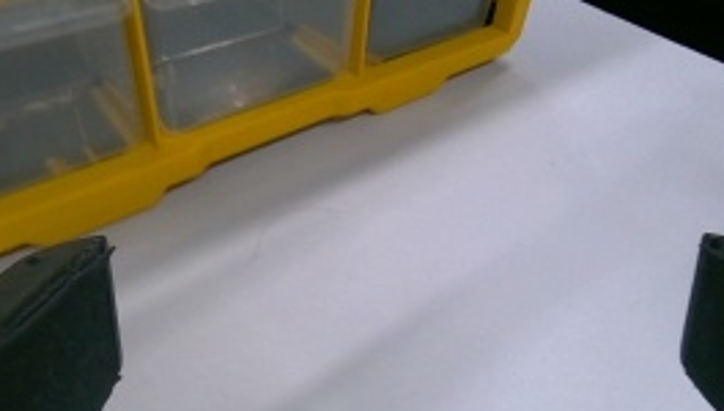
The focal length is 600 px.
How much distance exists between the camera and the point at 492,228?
0.944 feet

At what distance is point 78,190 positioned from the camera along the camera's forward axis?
0.805ft

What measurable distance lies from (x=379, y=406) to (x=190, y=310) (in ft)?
0.28

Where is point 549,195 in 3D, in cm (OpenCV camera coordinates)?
(9.6, -0.5, 31.1)

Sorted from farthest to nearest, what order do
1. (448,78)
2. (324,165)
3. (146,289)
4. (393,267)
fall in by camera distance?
(448,78) → (324,165) → (393,267) → (146,289)

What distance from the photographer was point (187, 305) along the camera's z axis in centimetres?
23.6

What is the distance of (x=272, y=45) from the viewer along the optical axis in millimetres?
290

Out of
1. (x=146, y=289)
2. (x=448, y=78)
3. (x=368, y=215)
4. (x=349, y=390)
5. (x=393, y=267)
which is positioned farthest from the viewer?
(x=448, y=78)

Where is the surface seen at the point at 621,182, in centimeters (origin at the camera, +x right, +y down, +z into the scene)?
(13.9, -1.2, 32.6)

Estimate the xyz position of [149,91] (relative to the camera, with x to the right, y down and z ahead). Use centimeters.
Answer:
(-9.1, -4.8, 25.1)

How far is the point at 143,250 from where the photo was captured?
0.837 ft

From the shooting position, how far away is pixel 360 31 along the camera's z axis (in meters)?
0.32

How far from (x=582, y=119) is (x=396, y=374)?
0.730 feet

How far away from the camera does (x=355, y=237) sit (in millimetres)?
275

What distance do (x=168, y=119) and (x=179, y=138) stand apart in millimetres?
11

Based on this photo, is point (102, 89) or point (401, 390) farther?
point (102, 89)

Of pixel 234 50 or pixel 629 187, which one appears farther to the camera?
pixel 629 187

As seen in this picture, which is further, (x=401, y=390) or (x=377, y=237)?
(x=377, y=237)

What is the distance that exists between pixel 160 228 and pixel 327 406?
0.11m

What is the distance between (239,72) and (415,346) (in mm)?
153

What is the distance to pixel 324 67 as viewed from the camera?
32.1 cm

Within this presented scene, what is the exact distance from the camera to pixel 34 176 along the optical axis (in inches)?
9.53

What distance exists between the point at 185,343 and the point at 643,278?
20.2 cm
